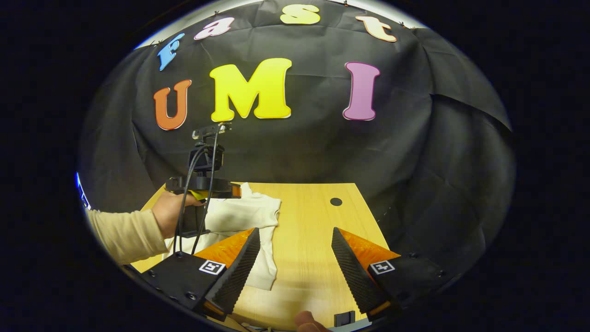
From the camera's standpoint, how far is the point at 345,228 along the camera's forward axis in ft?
1.687

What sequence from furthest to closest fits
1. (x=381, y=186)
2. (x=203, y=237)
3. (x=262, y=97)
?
(x=381, y=186)
(x=262, y=97)
(x=203, y=237)

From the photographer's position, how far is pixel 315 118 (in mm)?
599

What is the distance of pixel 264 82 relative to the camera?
512 mm

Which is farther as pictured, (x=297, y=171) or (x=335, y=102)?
(x=297, y=171)

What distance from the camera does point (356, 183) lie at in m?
0.796

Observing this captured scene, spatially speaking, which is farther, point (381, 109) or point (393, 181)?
point (393, 181)

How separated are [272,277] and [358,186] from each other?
0.699 m

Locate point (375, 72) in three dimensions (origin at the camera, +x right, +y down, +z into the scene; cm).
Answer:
(37.1, -52.2, 46.6)

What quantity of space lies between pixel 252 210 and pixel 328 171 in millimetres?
431

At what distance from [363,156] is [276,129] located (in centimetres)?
46.2

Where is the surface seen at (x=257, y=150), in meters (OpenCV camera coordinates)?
(-0.182, -0.105, 0.675)

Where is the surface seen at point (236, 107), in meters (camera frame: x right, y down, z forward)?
(-0.265, -0.317, 0.561)

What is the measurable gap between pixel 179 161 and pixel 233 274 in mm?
912

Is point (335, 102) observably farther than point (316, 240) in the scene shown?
Yes

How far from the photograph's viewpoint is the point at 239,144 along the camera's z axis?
65.1cm

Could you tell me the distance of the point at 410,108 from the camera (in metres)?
0.544

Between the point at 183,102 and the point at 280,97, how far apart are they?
51.9cm

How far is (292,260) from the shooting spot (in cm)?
38.1

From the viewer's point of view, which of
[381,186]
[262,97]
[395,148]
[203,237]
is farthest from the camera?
[381,186]

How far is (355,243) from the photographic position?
0.358 ft

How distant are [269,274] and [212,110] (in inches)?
30.20

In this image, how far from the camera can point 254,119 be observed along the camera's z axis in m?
0.595
